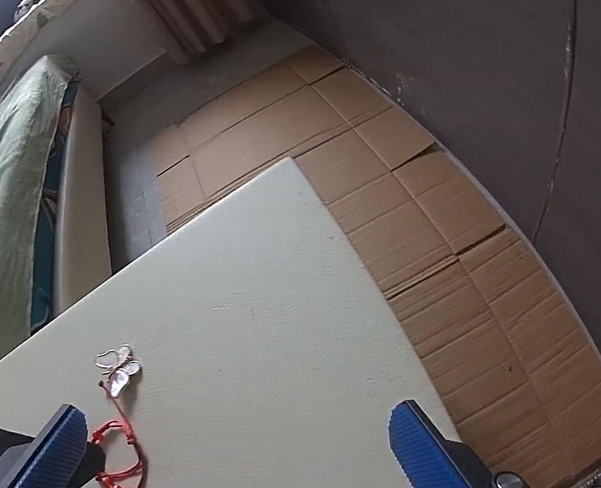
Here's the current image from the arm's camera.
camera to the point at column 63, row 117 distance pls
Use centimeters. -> 100.5
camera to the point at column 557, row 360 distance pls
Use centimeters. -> 50.9
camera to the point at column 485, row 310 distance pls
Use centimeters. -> 59.9
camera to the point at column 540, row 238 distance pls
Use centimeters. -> 59.0
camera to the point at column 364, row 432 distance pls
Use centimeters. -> 17.0
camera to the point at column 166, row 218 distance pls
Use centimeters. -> 100.6
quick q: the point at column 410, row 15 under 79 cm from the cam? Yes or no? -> yes
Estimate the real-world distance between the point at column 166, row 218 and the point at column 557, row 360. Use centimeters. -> 97.5
